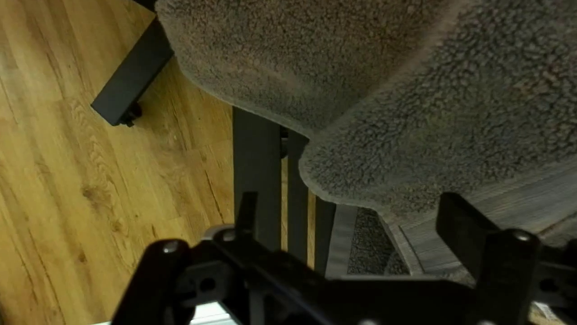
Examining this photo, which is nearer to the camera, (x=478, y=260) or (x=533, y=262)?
(x=533, y=262)

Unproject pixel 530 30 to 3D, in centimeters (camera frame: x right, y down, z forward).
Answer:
(10.4, -5.7, 14.2)

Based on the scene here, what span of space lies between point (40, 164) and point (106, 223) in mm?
219

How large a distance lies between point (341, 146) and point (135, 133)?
714mm

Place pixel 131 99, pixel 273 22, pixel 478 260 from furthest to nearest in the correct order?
pixel 131 99
pixel 273 22
pixel 478 260

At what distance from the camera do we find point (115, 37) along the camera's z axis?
75.2cm

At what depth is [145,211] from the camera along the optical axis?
0.82 m

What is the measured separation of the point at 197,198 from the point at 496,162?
71.2 cm

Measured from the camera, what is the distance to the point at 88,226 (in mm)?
845

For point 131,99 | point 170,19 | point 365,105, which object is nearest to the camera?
point 365,105

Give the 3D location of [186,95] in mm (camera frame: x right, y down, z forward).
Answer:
(-233, -156, 757)

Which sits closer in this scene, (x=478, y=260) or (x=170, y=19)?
(x=478, y=260)

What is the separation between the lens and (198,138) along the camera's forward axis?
0.77 meters

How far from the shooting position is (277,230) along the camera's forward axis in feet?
0.97

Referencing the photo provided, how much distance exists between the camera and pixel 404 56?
19.2cm

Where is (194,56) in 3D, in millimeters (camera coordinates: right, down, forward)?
(-72, -83, 254)

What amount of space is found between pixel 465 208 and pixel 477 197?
0.210 feet

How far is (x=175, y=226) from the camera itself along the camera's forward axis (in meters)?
0.82

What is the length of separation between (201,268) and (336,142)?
11.5 cm

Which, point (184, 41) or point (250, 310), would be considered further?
point (184, 41)

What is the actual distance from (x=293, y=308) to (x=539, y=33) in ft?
0.50

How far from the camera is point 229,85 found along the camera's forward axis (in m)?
0.27

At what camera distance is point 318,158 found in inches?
8.06
